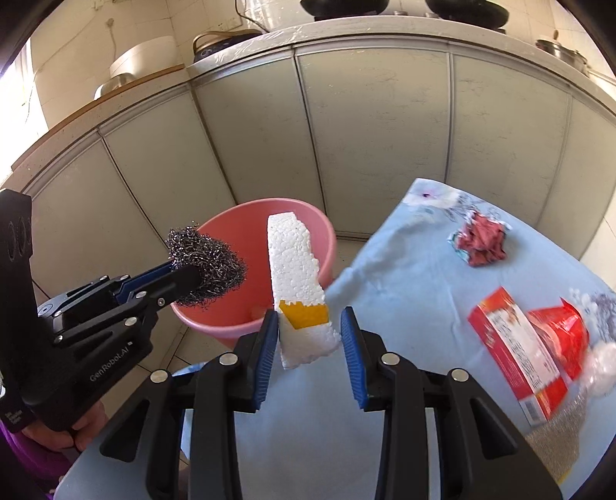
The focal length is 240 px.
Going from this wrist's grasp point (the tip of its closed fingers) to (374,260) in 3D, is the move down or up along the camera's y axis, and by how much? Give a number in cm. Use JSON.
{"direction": "up", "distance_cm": 3.0}

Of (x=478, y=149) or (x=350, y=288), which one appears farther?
(x=478, y=149)

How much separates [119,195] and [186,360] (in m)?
0.564

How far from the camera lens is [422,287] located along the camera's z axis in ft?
0.705

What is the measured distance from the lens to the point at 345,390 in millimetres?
166

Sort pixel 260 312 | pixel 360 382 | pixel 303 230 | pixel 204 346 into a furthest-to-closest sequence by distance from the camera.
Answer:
pixel 204 346 > pixel 260 312 > pixel 303 230 > pixel 360 382

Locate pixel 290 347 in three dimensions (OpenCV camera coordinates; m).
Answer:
(-0.010, 0.050, 0.119)

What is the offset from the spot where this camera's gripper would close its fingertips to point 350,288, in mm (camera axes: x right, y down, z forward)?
(38, -4, 94)

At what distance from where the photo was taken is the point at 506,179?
49.5 centimetres

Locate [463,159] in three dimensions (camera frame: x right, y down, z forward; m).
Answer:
(0.432, -0.268, 0.521)

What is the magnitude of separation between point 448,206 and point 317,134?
0.488m

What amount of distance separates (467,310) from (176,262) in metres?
0.255

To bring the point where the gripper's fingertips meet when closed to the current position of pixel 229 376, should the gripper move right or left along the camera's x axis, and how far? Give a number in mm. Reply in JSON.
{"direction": "left", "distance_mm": 28}

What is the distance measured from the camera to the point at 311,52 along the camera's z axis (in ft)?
1.451

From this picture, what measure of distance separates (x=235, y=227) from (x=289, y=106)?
44.2 centimetres

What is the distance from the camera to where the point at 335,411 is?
0.155 meters

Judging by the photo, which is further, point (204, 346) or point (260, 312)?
point (204, 346)

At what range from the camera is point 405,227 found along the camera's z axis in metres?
0.261

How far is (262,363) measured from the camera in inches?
3.18

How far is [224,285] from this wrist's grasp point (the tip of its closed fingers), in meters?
0.072

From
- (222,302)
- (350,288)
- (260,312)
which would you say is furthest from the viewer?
(260,312)

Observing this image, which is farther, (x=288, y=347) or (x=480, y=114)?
(x=480, y=114)

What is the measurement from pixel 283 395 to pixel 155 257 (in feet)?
2.054

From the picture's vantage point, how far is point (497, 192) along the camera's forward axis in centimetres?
53.8

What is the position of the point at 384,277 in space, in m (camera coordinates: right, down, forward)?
(0.075, 0.023, 0.230)

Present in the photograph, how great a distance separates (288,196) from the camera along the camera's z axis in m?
0.844

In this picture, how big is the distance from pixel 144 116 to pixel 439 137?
2.703 ft
